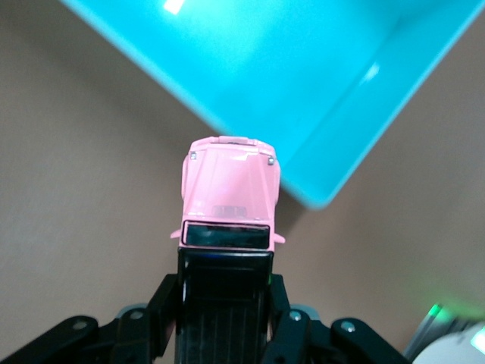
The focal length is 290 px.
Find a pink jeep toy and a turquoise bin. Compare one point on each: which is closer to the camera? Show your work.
Pink jeep toy: pixel (229, 172), depth ≈ 14.6 cm
Turquoise bin: pixel (311, 77), depth ≈ 29.6 cm
Compare the depths: 14.6 < 29.6
Closer: pink jeep toy
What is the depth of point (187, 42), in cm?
26.8
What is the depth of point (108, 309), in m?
0.294
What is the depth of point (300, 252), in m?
0.332
